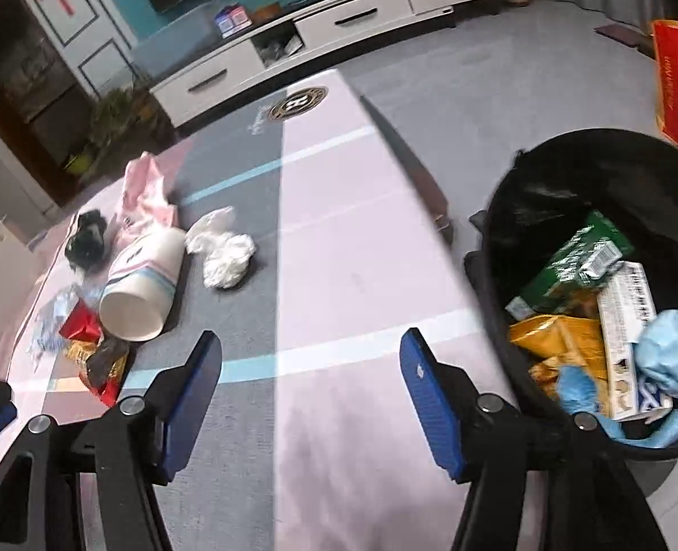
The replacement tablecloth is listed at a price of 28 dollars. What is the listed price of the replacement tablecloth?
The replacement tablecloth is listed at 28 dollars.
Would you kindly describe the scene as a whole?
The photograph shows an indoor room in which a table with a pink, grey and blue striped surface holds a cup lying on its side, crumpled items and wrappers. A black bin to the right contains several pieces of packaging, and the dark arms of a gripper extend from the bottom edge. A white cabinet with drawers stands in the background.
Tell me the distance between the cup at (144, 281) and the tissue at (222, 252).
My estimate is 6.3 centimeters.
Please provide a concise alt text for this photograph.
A two-pronged gripper is positioned over a striped table surface with scattered litter, beside a black bin containing discarded packaging.
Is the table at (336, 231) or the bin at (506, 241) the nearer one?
The closer one is the bin.
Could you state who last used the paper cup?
The photograph does not show who last used the cup, so I am unable to tell.
